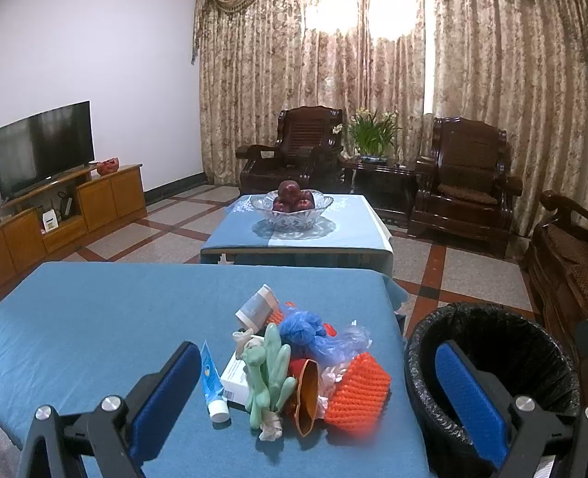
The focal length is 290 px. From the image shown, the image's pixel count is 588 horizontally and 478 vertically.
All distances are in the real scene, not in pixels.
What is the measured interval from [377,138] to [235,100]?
2.149 metres

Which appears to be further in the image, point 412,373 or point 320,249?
point 320,249

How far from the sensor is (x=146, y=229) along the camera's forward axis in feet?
8.093

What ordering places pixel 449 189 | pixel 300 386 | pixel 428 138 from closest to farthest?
pixel 300 386 → pixel 449 189 → pixel 428 138

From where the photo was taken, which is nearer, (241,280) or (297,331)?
(297,331)

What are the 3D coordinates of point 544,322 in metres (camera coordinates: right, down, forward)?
(1.271, 0.393, 0.983)

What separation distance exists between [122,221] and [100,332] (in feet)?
8.469

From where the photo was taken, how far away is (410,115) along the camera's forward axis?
2.422 m

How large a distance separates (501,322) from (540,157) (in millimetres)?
2521

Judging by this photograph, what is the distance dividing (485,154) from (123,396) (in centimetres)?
277.5

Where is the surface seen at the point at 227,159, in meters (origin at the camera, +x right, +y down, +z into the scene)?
(-0.925, -1.107, 3.776)

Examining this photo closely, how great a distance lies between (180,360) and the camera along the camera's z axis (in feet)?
0.312

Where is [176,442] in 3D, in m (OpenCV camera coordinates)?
(-0.167, 0.266, 0.288)

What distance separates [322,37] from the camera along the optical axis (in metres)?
2.521

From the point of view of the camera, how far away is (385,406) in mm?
332

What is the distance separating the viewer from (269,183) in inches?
101.52

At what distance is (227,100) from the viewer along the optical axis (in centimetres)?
343.6

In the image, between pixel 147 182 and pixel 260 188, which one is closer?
pixel 260 188

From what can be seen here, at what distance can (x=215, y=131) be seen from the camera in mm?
3718

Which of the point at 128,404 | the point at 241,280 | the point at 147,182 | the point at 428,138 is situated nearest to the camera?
the point at 128,404

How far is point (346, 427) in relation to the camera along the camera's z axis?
0.940 feet

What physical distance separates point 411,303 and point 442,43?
2459mm

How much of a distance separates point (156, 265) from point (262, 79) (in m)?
3.096
